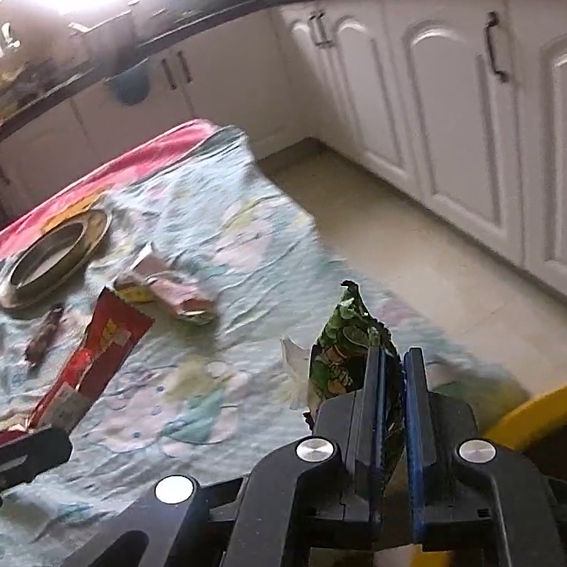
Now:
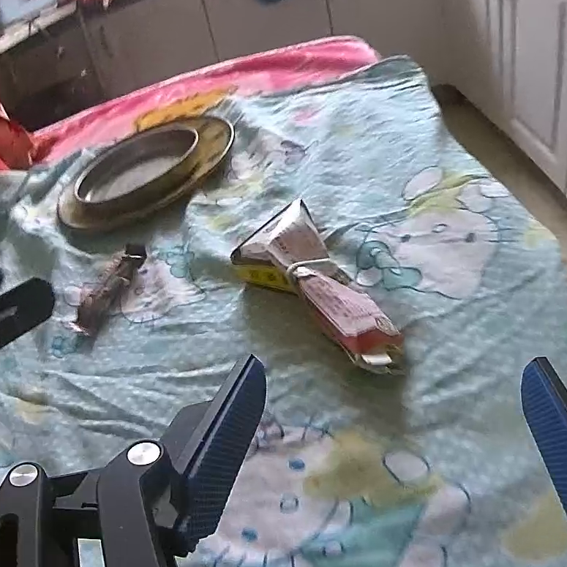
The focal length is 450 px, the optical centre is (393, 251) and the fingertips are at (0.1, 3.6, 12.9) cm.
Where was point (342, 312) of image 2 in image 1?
[173, 294]
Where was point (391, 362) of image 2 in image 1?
[203, 314]
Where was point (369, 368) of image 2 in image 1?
[189, 319]
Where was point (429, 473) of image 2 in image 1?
[229, 369]
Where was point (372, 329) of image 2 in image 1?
[190, 299]
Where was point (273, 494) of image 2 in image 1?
[148, 409]
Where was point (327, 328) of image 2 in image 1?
[167, 307]
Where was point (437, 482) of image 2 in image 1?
[234, 372]
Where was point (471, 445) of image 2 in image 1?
[254, 349]
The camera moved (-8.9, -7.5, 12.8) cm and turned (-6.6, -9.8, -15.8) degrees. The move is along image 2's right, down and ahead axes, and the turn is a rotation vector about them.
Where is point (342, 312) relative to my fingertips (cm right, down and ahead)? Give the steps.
In image 1: (173, 294)
Lens distortion: large, but it has little effect on this depth
Without the rotation = (173, 294) rotated by (6.6, 9.8, 15.8) degrees = (264, 194)
Parallax in y = 194 - 312 = -118 px
Pixels from centre = 194 - 251 = -57 px
Depth = (focal length * move down - pixels from centre * move ahead) / parallax = (450 * (-7.5) - (-57) * 12.8) / (-118) = (-3375 - (-729.6)) / (-118) = -2645.4 / (-118) = 22.4 cm
Right of the camera = (x - centre x) * depth / focal length = (342 - 393) * 22.4 / 450 = -2.5 cm
Down from the camera = (y - centre y) * depth / focal length = (312 - 251) * 22.4 / 450 = 3.0 cm
From the fingertips = (right, down, depth) - fingertips = (-2.5, 3.0, 22.4) - (0.1, 3.6, 12.9) = (-2.6, -0.6, 9.5) cm
Between the fingers? no
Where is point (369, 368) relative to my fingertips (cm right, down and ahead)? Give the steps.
In image 1: (189, 319)
Lens distortion: large, but it has little effect on this depth
Without the rotation = (189, 319) rotated by (6.6, 9.8, 15.8) degrees = (273, 221)
Parallax in y = 221 - 368 = -147 px
Pixels from centre = 221 - 251 = -30 px
Depth = (focal length * move down - pixels from centre * move ahead) / parallax = (450 * (-7.5) - (-30) * 12.8) / (-147) = (-3375 - (-384)) / (-147) = -2991 / (-147) = 20.3 cm
Right of the camera = (x - centre x) * depth / focal length = (369 - 393) * 20.3 / 450 = -1.1 cm
Down from the camera = (y - centre y) * depth / focal length = (368 - 251) * 20.3 / 450 = 5.3 cm
From the fingertips = (right, down, depth) - fingertips = (-1.1, 5.3, 20.3) - (0.1, 3.6, 12.9) = (-1.2, 1.7, 7.4) cm
Between the fingers? no
